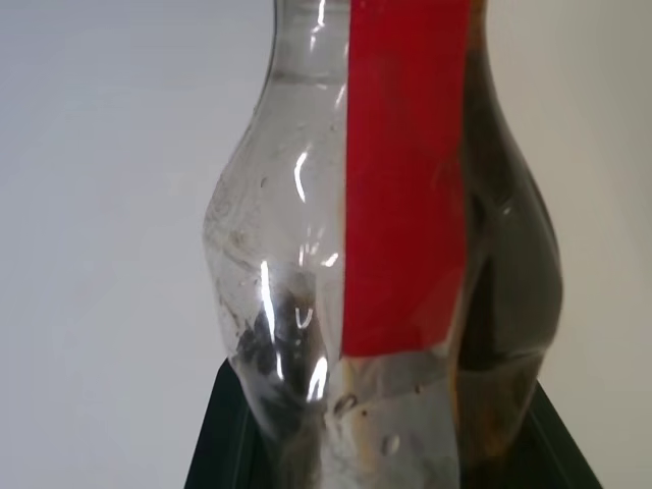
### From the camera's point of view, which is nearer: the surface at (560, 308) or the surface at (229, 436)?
The surface at (229, 436)

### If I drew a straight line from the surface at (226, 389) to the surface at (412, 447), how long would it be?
Around 3.2 cm

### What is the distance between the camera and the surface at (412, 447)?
Around 6.0 cm

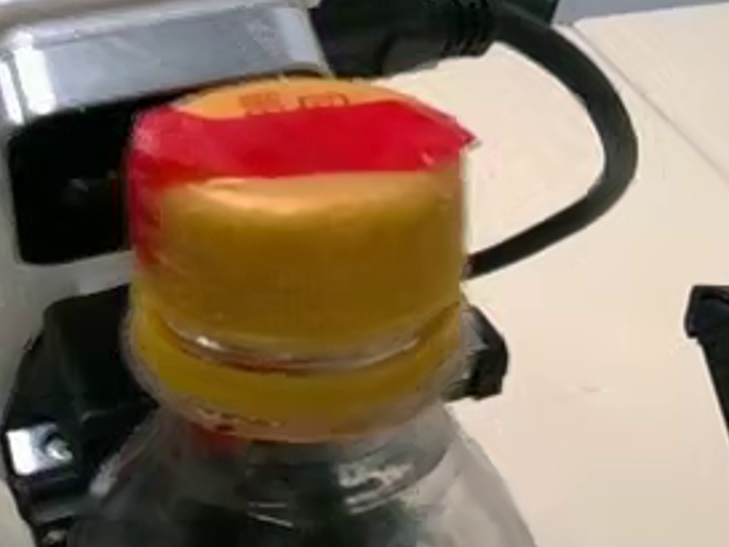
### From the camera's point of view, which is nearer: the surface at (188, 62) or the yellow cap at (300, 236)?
The yellow cap at (300, 236)

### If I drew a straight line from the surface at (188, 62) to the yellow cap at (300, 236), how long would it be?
Around 4.5 cm

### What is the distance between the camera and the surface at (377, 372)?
Around 7.9 cm

